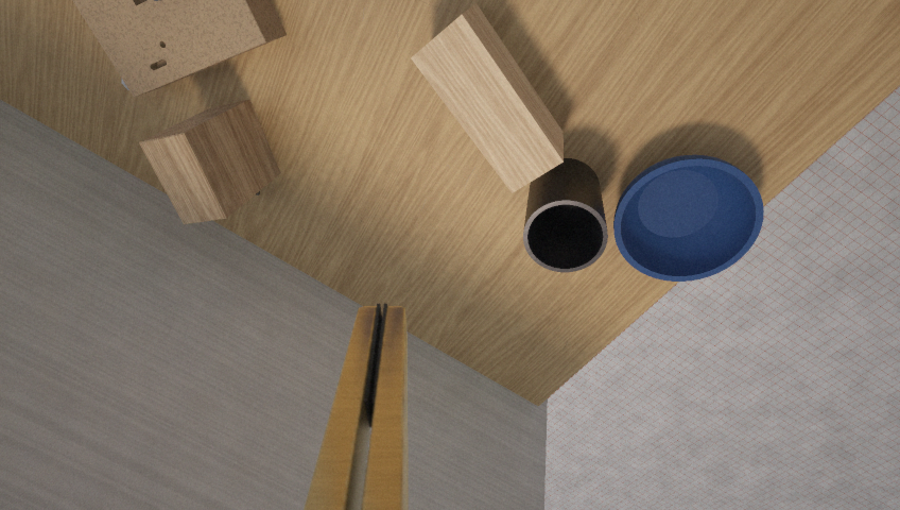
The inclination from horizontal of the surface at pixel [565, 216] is 0°.
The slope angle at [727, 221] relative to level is 52°.
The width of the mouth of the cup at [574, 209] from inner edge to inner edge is 5.0 centimetres.
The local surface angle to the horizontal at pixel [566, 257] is 90°.
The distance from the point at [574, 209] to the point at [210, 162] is 27.7 centimetres.
